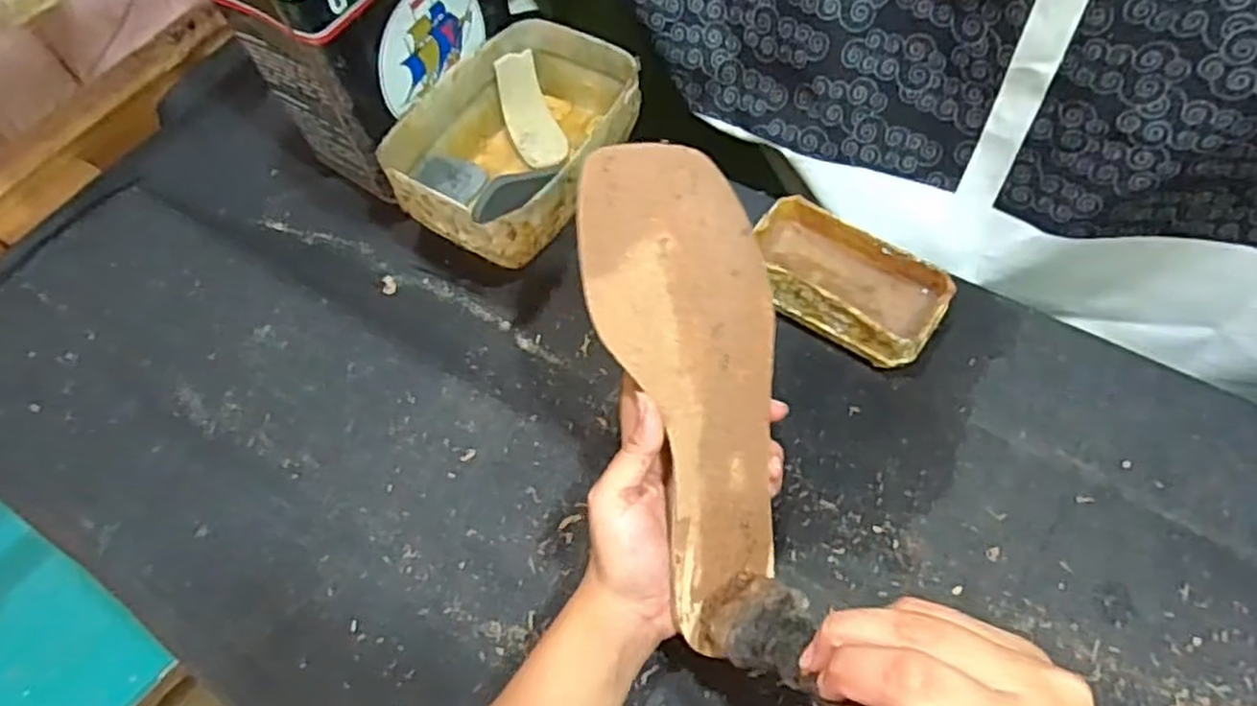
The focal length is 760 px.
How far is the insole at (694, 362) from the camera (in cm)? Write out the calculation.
Edges: (582, 167), (720, 656)
True span ~ 24.0 cm
Span in the image = sqrt((720 - 582)**2 + (656 - 167)**2) = 508 px
Distance from the camera = focal length * true span / span in the image = 760 * 24.0 / 508 = 35.9 cm
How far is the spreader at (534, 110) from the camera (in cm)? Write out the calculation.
Edges: (506, 53), (551, 166)
True span ~ 9.5 cm
Span in the image = sqrt((551 - 506)**2 + (166 - 53)**2) = 122 px
Distance from the camera = focal length * true span / span in the image = 760 * 9.5 / 122 = 59.2 cm
